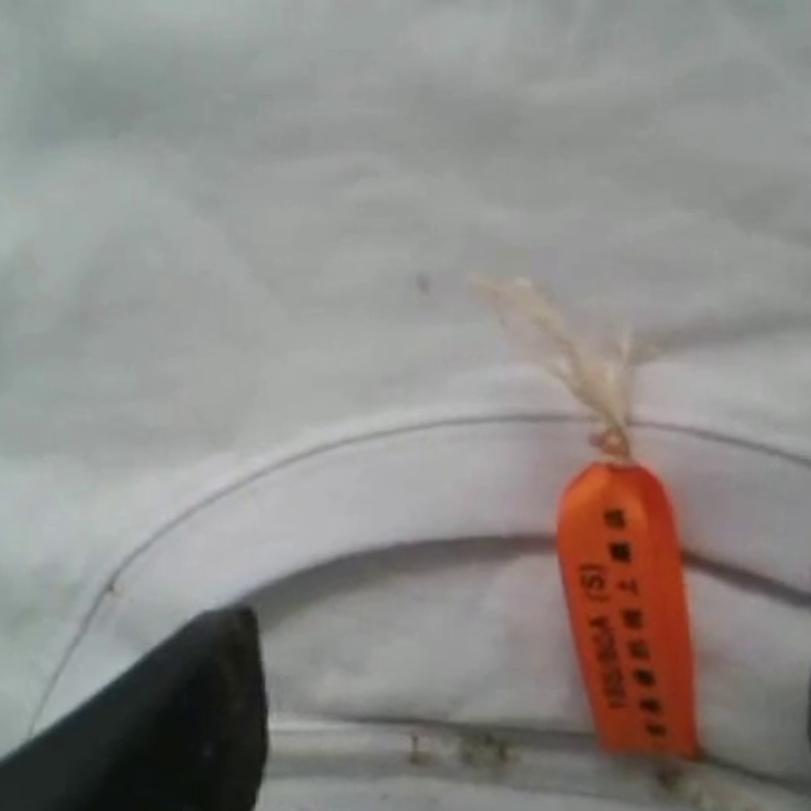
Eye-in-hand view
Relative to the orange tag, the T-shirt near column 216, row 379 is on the left in the image.
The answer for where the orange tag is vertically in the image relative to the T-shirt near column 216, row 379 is down.
